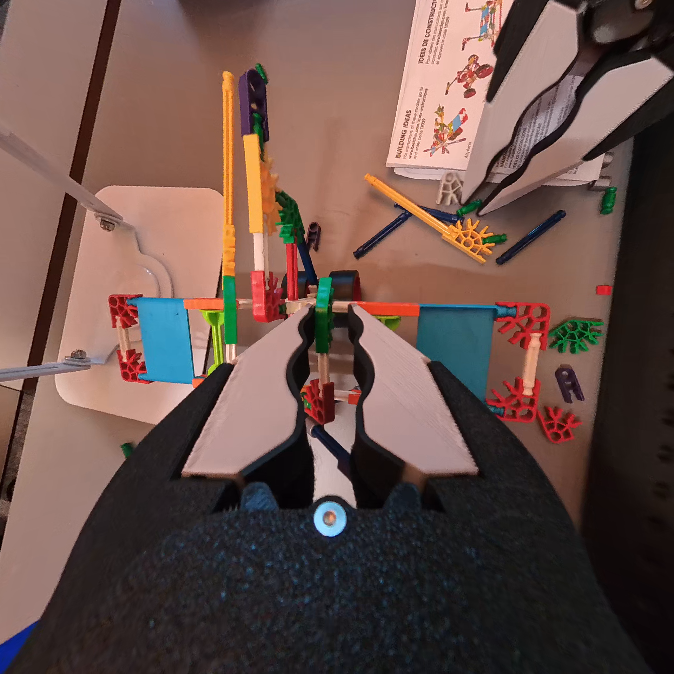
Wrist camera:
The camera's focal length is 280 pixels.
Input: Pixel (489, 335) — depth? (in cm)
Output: 15.0 cm.
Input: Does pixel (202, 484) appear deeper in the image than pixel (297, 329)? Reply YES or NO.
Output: NO.
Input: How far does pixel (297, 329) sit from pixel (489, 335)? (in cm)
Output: 10.4 cm.
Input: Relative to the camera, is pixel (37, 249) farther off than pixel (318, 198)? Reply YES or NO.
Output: YES.
